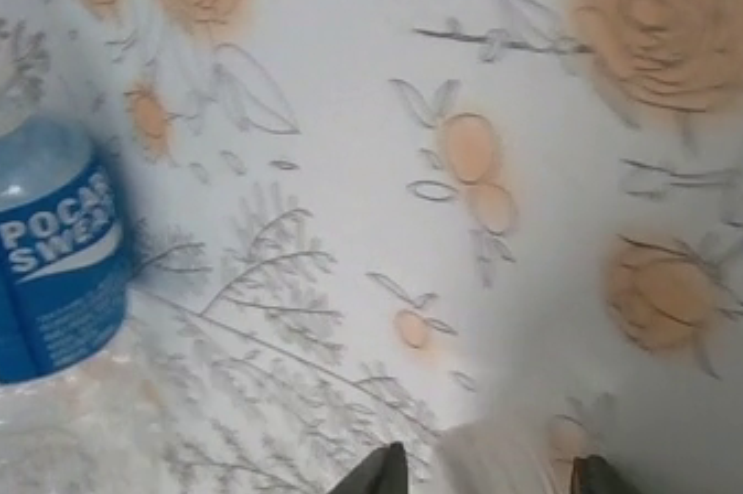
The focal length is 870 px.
Q1. Suppose a fan blew on the blue label at x=5, y=296 from the side that faces the centre of the picture. Which way would it get pushed, right or left?
A1. left

Q2. Suppose the robot wants the blue label at x=5, y=296 to leave its view as fast as possible. Should it rotate the camera left or right?
A2. right

